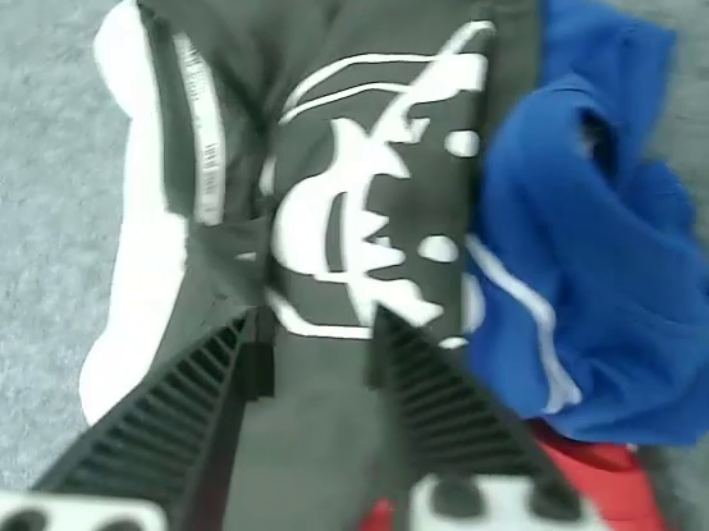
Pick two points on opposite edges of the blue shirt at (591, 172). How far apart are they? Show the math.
True span ≈ 16.8 cm
Opposite edges: (591, 3), (591, 440)
Span in pixels = 440 - 3 = 437 px
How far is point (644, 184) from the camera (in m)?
0.221
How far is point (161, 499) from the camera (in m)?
0.080
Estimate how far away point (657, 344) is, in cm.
16.8
